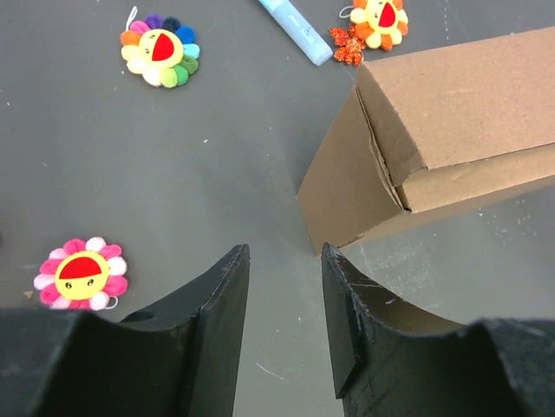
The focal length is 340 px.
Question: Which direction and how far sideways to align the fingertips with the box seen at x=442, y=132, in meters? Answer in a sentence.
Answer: For the fingers to line up with the box seen at x=442, y=132, the hand should shift 0.059 m to the right.

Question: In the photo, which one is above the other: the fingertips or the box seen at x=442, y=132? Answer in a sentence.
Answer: In the photo, the box seen at x=442, y=132 is above the fingertips.

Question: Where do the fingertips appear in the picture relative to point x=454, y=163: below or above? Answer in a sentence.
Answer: The fingertips appear below point x=454, y=163 in the picture.

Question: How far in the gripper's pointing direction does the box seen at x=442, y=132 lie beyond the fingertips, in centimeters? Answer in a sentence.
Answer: Along the gripper's pointing direction, the box seen at x=442, y=132 lies ahead of the fingertips by 2.2 cm.

